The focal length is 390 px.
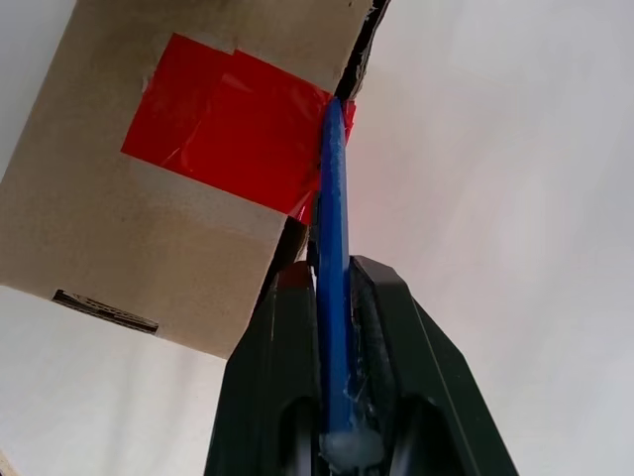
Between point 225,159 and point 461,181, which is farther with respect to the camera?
point 461,181

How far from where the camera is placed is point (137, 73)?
11.1 centimetres

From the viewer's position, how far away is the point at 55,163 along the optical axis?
0.109m

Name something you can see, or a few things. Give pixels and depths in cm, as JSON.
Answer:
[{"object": "blue cutter", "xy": [333, 257], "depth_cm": 8.2}]

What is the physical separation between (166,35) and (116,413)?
17.4 centimetres

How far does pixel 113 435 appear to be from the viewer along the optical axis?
7.51 inches

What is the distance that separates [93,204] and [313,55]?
7.9 centimetres

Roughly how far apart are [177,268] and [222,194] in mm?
25

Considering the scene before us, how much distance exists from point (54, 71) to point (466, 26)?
0.629 feet

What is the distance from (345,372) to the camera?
0.217 feet

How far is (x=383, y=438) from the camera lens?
6.1 cm

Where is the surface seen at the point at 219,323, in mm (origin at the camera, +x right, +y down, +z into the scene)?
(-28, 26, 117)

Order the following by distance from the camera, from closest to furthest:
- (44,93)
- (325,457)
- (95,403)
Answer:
(325,457)
(44,93)
(95,403)

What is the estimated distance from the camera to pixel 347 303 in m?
0.077

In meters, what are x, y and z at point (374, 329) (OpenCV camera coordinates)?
(0.011, 0.016, 0.067)

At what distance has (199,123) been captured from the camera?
0.377 ft

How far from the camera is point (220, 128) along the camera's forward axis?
116 mm
